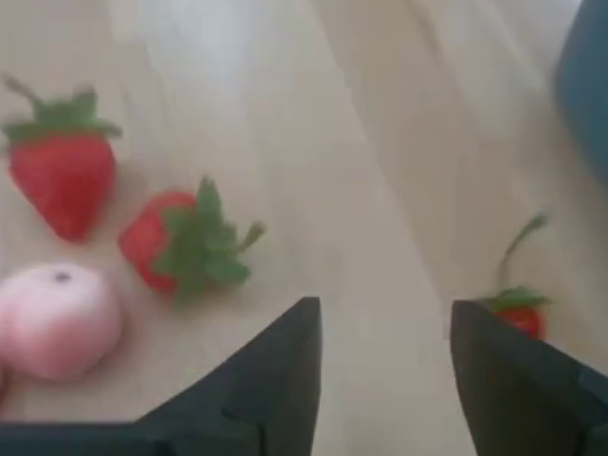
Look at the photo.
### Tell me whether the stem seen at 537,221 is left or right of the end effector.
right

### To get my fingers lined up with the pinkish peach seen at 54,311, which way and how far do I move sideways? Report lengths in centimetres.
left 8.7 centimetres

### Along the gripper's pointing direction, would the pinkish peach seen at 54,311 lie beyond a 4.6 centimetres advance? Write 1 for yes and 0 for no.
0

